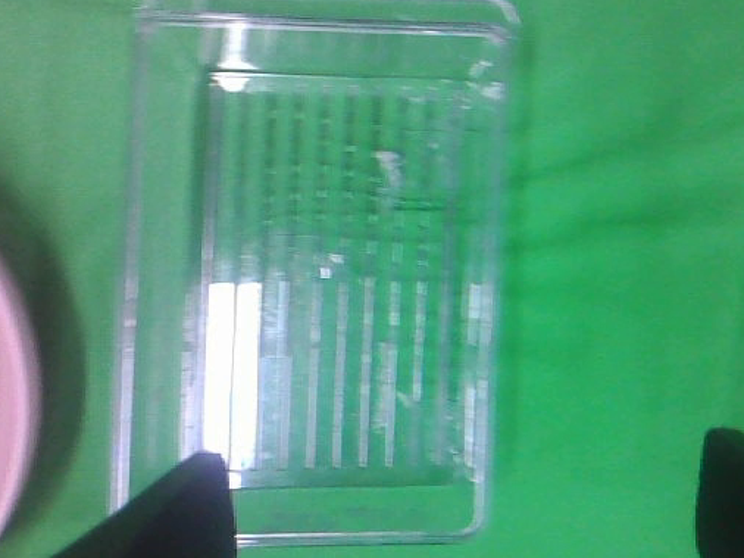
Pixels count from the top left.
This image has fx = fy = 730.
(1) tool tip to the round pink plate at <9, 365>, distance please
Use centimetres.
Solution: 24.9 cm from the fingertips.
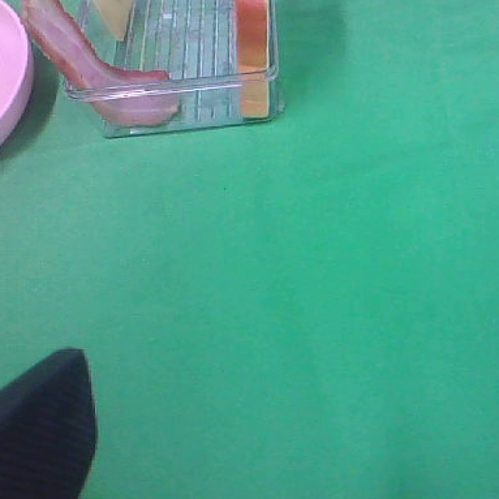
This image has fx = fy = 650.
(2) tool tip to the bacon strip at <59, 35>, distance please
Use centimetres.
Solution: 34.0 cm from the fingertips.
